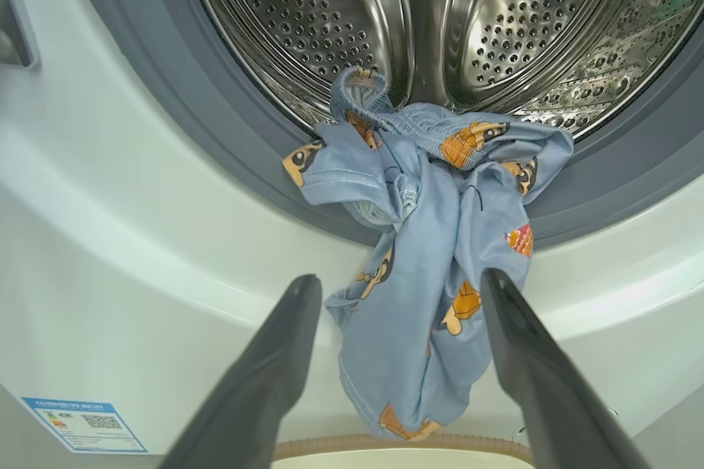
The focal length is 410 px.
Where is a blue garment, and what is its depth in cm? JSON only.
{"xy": [433, 173], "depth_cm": 22.3}
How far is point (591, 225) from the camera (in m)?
0.247
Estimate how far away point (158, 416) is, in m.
0.306
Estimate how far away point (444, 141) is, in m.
0.257
